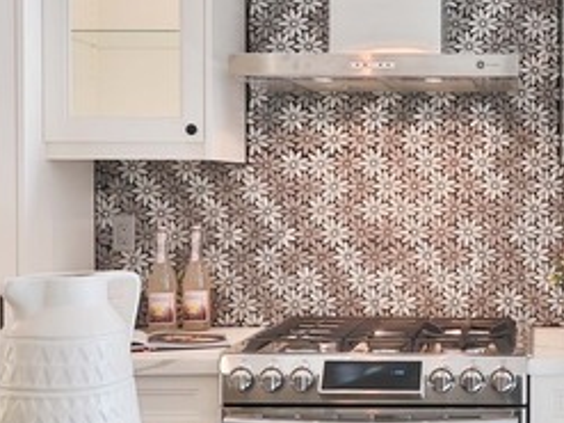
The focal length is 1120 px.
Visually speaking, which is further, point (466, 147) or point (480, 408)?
point (466, 147)

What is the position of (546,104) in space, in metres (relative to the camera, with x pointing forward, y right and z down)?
(3.29, 0.80, -0.32)

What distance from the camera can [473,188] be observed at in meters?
3.34

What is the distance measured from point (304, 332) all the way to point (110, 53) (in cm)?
92

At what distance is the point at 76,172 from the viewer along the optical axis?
3.35m

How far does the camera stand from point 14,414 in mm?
1307

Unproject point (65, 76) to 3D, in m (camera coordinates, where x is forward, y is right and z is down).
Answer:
(3.09, -0.57, -0.36)

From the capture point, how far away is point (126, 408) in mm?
1347

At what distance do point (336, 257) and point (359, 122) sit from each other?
414 millimetres

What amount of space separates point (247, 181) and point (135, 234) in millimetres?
368

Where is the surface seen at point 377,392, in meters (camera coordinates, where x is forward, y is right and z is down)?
(2.76, 0.24, 0.44)

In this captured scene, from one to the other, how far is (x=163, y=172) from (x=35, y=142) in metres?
0.50

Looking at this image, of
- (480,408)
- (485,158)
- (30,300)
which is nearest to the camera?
(30,300)

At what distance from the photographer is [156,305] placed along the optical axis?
131 inches

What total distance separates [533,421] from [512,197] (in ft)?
2.59

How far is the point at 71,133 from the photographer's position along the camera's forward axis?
3102 mm

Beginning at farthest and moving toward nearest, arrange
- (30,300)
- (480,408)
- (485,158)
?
(485,158), (480,408), (30,300)

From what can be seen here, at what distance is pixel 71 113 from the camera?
310 cm

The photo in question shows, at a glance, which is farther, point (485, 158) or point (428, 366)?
point (485, 158)

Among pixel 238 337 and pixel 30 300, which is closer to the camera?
pixel 30 300

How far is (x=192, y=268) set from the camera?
11.1 feet

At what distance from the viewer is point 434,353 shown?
9.18ft

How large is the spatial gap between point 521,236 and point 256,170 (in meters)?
0.83
